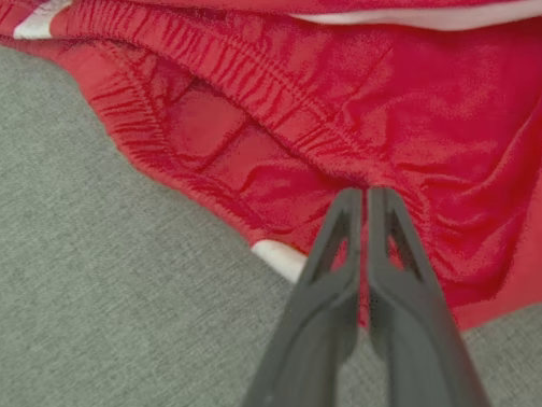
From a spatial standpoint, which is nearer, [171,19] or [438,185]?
[438,185]

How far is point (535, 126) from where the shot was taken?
142 millimetres

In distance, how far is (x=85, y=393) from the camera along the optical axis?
0.166m

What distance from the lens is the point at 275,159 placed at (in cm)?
16.5

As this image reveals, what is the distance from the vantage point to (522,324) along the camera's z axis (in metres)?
0.144

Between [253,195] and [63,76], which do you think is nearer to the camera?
[253,195]

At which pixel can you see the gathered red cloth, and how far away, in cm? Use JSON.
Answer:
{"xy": [532, 46], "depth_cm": 15.0}

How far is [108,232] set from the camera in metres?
0.178

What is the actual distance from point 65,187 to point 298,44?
90 millimetres

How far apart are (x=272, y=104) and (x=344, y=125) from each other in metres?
0.023

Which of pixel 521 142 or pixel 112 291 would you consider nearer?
pixel 521 142

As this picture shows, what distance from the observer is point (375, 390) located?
148 millimetres

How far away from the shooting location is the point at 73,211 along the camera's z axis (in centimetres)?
18.3

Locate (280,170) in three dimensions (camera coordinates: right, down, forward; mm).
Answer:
(3, -10, 163)

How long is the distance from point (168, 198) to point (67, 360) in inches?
2.15

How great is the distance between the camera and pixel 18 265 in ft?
0.596

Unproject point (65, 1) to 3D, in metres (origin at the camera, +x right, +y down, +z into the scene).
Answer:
(-0.071, -0.071, 0.189)
